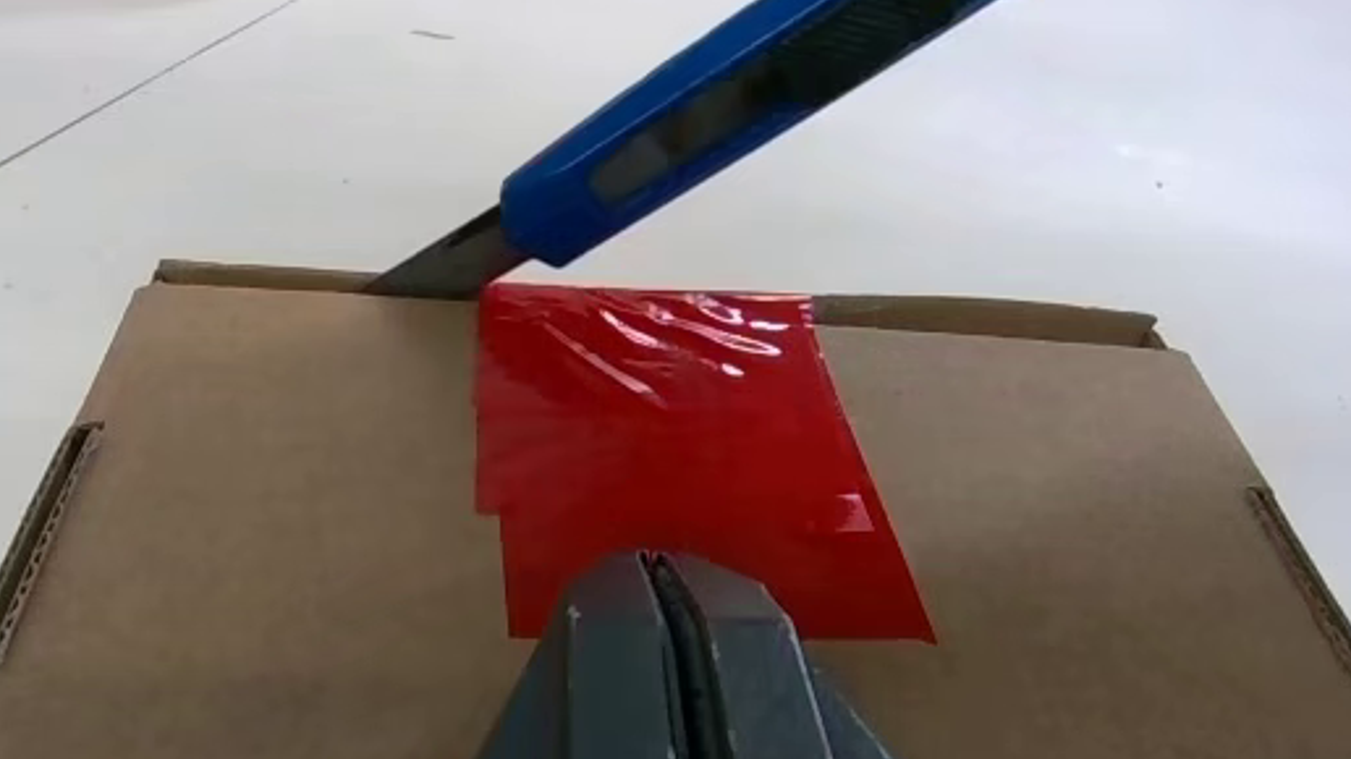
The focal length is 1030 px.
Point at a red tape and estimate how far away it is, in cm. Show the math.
Pixel: (676, 454)
Edges: (477, 461), (862, 464)
Span in pixels = √((862 − 477)² + (464 − 461)²) = 385 px
Physical span ≈ 4.6 cm
Distance from the camera = focal length × physical span ÷ span in pixels = 1030 × 4.6 ÷ 385 = 12.3 cm
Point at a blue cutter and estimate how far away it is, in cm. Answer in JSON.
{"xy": [794, 64], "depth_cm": 11.2}
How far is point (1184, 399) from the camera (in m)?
0.14
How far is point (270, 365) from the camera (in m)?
0.13
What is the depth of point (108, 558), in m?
0.11
